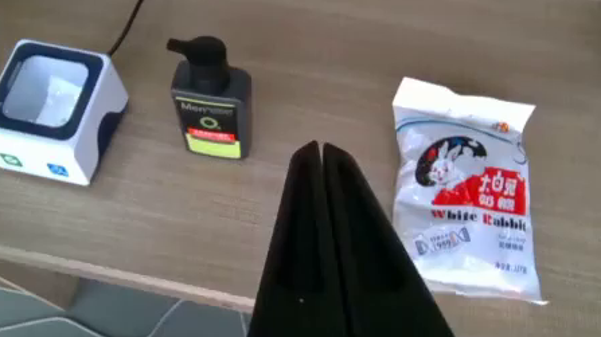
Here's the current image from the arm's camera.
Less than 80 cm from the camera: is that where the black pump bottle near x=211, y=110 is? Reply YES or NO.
YES
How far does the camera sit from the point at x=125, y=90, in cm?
47.9
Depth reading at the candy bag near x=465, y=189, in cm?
42.0
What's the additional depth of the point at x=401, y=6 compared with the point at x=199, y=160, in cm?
14.2
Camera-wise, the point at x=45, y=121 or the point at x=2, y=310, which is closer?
point at x=45, y=121
